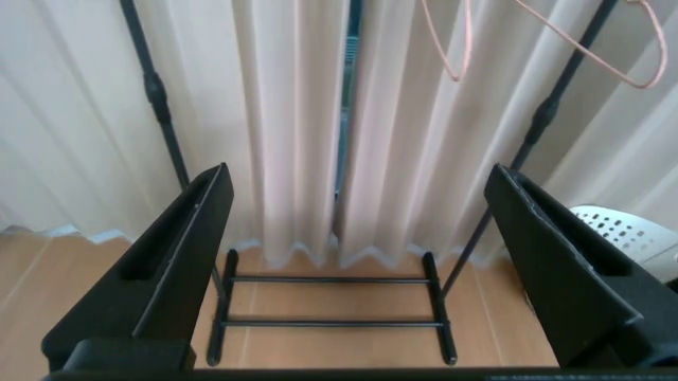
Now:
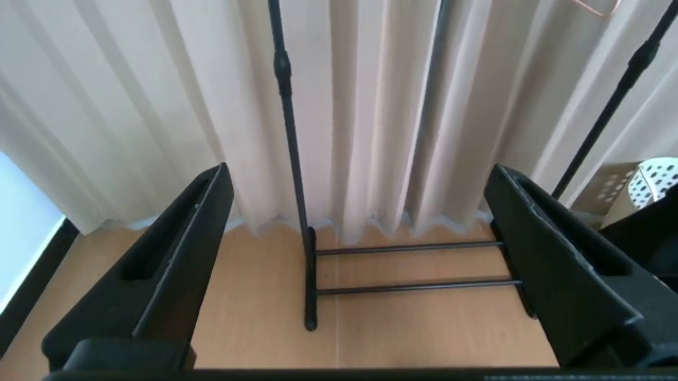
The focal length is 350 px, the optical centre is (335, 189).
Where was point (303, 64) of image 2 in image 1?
[208, 83]
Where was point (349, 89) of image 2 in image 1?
[258, 114]
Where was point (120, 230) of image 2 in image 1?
[26, 237]
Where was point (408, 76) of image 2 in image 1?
[322, 106]
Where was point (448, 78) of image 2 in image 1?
[363, 112]
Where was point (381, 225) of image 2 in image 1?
[310, 252]
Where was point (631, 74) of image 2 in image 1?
[535, 129]
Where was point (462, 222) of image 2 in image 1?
[392, 255]
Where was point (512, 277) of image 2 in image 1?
[434, 319]
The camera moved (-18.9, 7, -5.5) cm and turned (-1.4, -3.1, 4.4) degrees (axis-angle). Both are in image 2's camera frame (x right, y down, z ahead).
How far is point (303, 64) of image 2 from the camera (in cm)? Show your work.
Same point in image 1: (208, 83)
Lens distortion: small
Corrected for the turn = (208, 83) rotated by (1.4, 3.1, -4.4) degrees = (220, 85)
Disparity in x = 220 - 303 = -83 px
Pixels from centre = 220 - 335 = -115 px
Depth = (focal length · move right - pixels from centre · move ahead) / disparity = (350 · (-18.9) - (-115) · (-5.5)) / (-83) = (-6615 - 632.5) / (-83) = -7247.5 / (-83) = 87.3 cm
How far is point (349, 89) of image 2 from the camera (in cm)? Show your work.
Same point in image 1: (258, 114)
Lens distortion: small
Corrected for the turn = (258, 114) rotated by (1.4, 3.1, -4.4) degrees = (271, 111)
Disparity in x = 271 - 349 = -78 px
Pixels from centre = 271 - 335 = -64 px
Depth = (focal length · move right - pixels from centre · move ahead) / disparity = (350 · (-18.9) - (-64) · (-5.5)) / (-78) = (-6615 - 352) / (-78) = -6967 / (-78) = 89.3 cm
